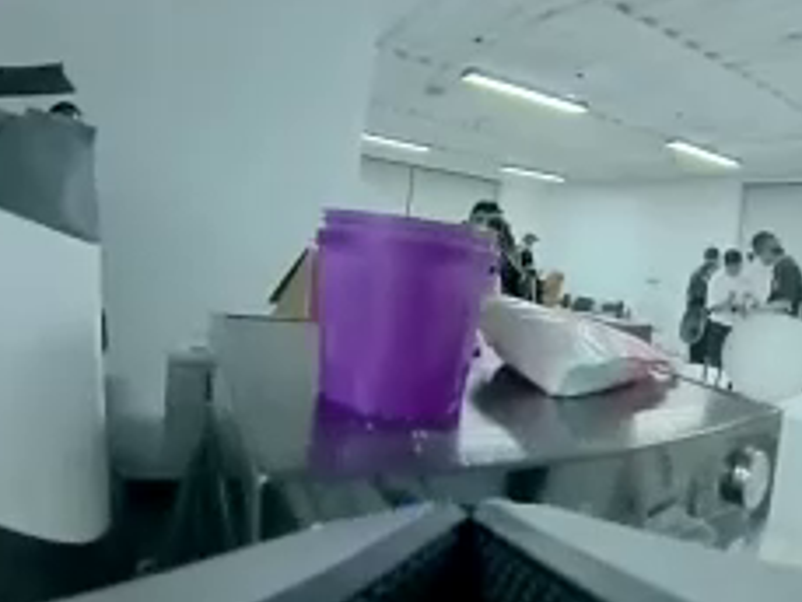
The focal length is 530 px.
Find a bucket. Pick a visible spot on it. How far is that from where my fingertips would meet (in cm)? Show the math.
Where the fingertips would meet: at (489, 483), depth: about 11.0 cm
Bucket: at (401, 285), depth: about 41.8 cm
Ahead = object depth - fingertip depth = 41.8 - 11.0 = 30.8 cm
Right of the fingertips: about -5.0 cm
Down from the fingertips: about -1.8 cm
Total distance = sqrt(ahead^2 + right^2 + down^2) = sqrt(30.8^2 + (-5.0)^2 + (-1.8)^2) = 31.3 cm
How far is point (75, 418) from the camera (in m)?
0.39
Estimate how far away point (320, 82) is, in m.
1.74
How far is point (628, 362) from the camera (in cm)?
58.8
